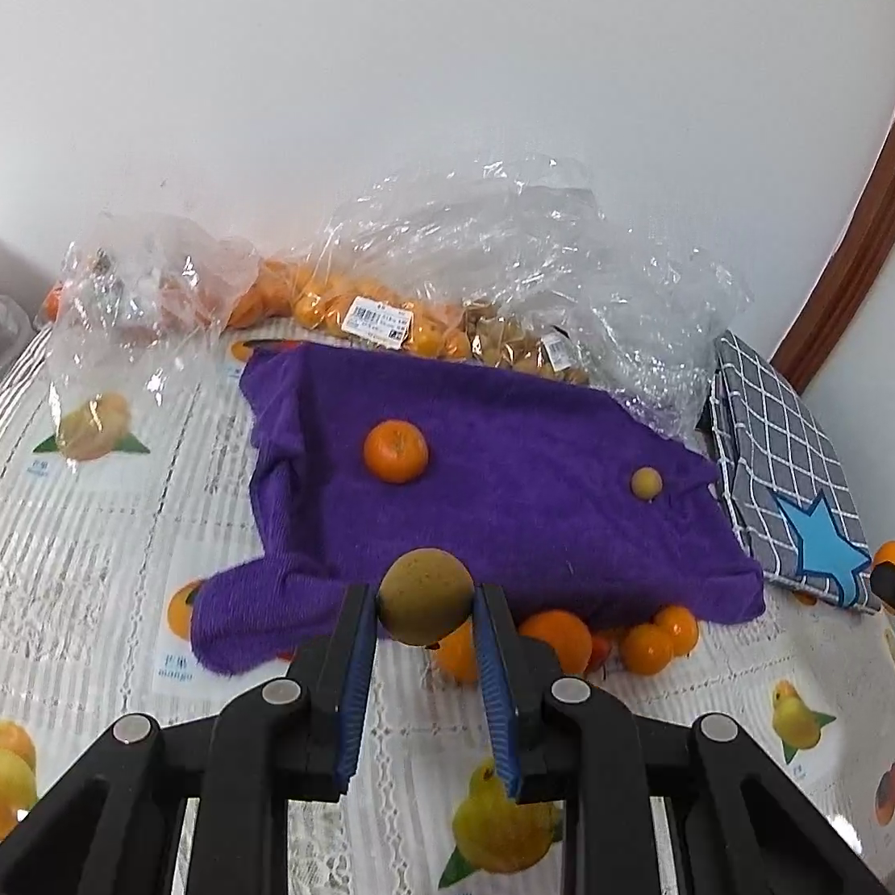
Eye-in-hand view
1. Ignoring the half of the frame that the blue star is in, which half remains to look at, right or left?
left
2. If I drag the blue star straight toward the small yellow-green round fruit located at (423, 597), which way does it move in the image, left or right?
left
3. With +z pointing forward from the camera, does the blue star have the greater z coordinate compared with the small yellow-green round fruit located at (423, 597)?
yes
